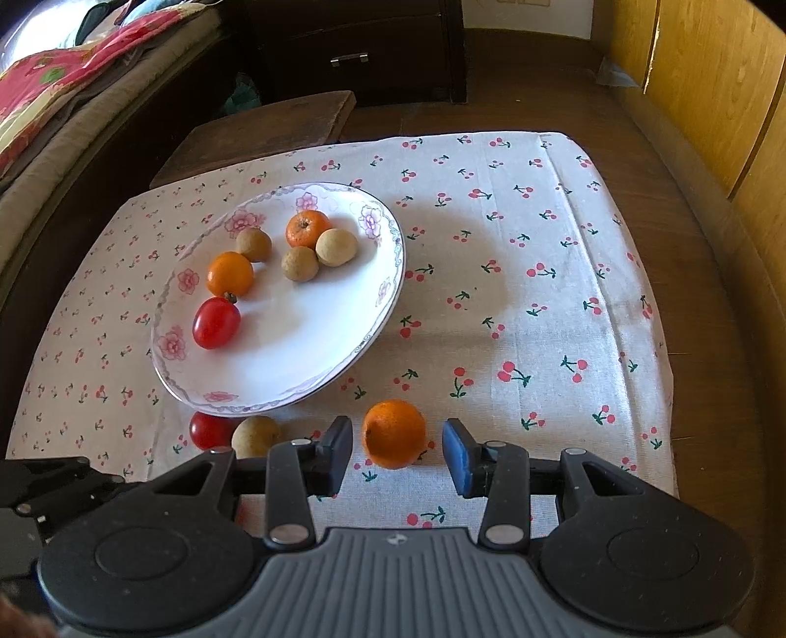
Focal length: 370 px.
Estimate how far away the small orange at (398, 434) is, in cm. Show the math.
True size ≈ 3.0 cm
Edges: (361, 434), (426, 434)
Size in the image = 426 − 361 = 65 px
Depth = focal length × true size ÷ size in the image = 370 × 3.0 ÷ 65 = 17.1 cm
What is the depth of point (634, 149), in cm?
66.3
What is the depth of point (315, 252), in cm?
24.3
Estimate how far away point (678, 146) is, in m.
0.536
